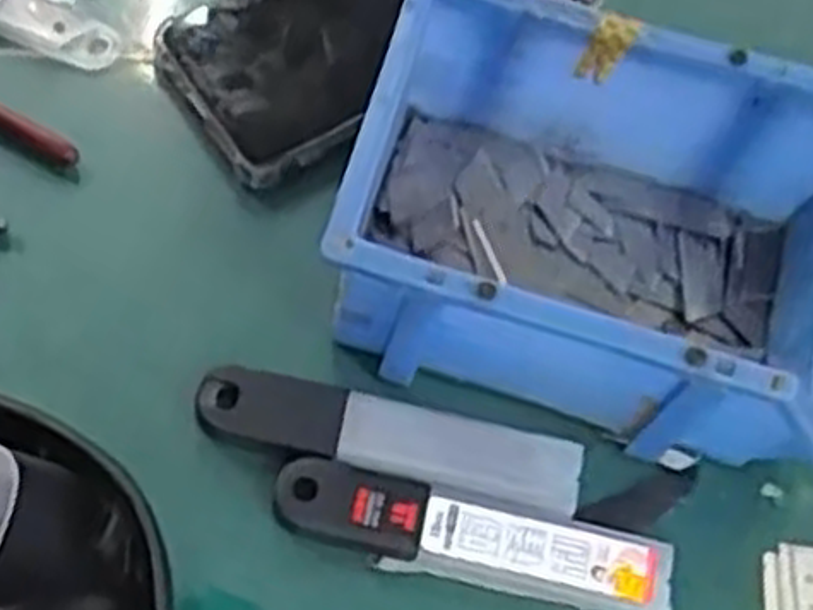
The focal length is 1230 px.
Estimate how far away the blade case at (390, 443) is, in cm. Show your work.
Edge pixels: (195, 392), (579, 484)
Physical size ~ 13.3 cm
Size in pixels = sqrt((579 - 195)**2 + (484 - 392)**2) = 395 px
Distance from the camera = focal length * physical size / size in pixels = 1230 * 13.3 / 395 = 41.4 cm
